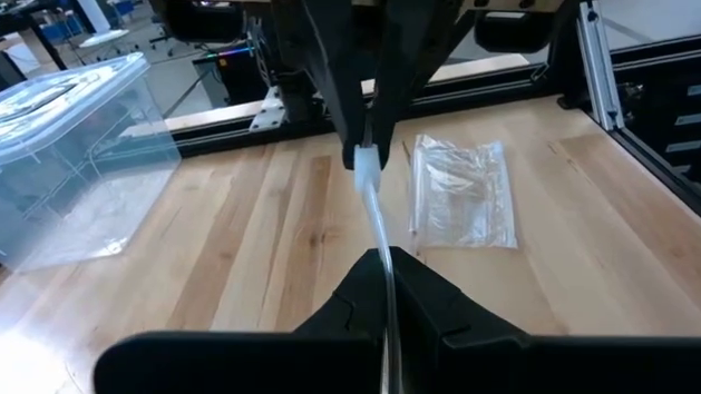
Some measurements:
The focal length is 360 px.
viewer distance to the spot at pixel (212, 255) (cm): 38
more distant: the spot at pixel (276, 67) or the spot at pixel (48, 146): spot at pixel (276, 67)
depth difference (the spot at pixel (439, 77) farther than the spot at pixel (401, 188)) (cm): 19
point-to-point distance the spot at pixel (401, 188)–the spot at pixel (146, 131) (cm): 36
measured depth of the spot at pixel (146, 131) (cm): 49
depth to the spot at pixel (45, 156) (cm): 34
line length the spot at pixel (439, 77) to the spot at pixel (276, 67) (cm): 26
